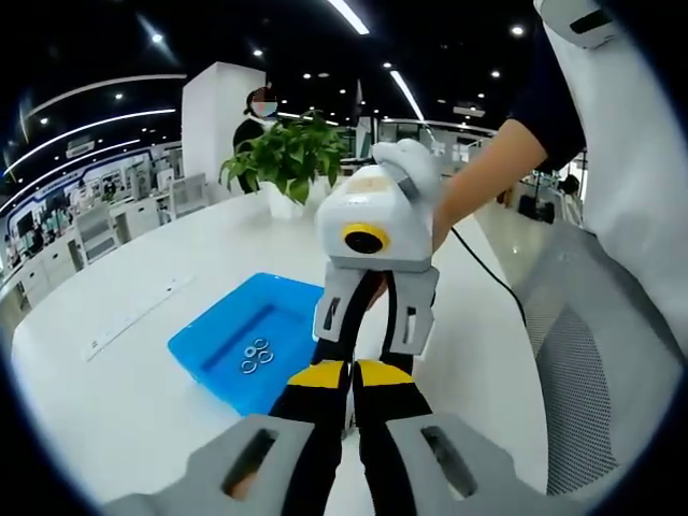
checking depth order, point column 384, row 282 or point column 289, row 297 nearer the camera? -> point column 384, row 282
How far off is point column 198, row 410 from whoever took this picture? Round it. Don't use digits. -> fifteen centimetres
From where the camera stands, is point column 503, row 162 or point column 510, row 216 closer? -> point column 503, row 162
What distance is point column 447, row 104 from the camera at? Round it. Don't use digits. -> four hundred twenty-seven centimetres
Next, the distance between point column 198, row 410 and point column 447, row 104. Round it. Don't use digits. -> six hundred twenty-seven centimetres
